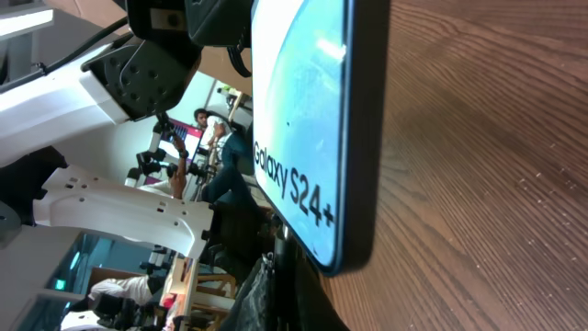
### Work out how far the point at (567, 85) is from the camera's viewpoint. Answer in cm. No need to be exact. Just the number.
22

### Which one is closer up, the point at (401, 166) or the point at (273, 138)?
point at (273, 138)

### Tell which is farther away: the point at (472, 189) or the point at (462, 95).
point at (462, 95)

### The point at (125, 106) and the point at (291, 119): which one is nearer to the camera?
point at (291, 119)

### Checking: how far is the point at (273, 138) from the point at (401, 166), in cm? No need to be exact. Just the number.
30

